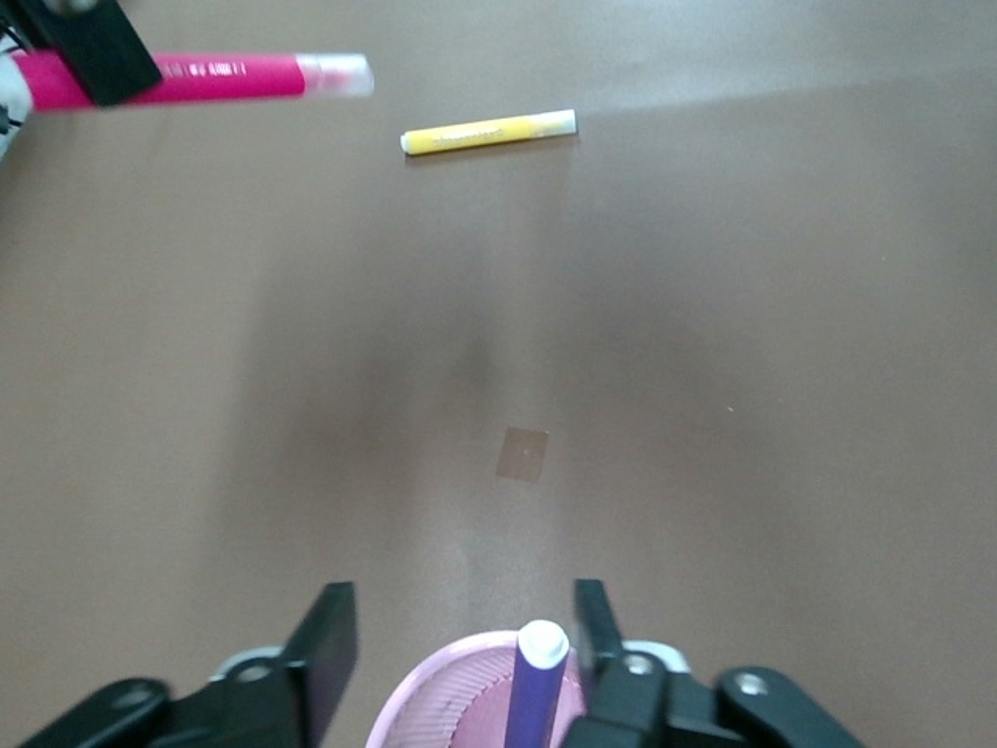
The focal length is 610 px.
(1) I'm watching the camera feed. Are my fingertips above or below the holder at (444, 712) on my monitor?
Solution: above
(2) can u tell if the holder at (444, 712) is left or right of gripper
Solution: left
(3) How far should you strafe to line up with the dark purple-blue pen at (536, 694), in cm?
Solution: 1.8 right
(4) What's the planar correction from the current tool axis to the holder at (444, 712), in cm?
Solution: 1.1 left; 6.5 down
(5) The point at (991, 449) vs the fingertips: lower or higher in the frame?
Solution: higher
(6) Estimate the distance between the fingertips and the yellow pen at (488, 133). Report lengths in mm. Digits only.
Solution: 381
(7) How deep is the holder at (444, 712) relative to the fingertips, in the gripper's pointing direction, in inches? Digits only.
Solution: 2.0
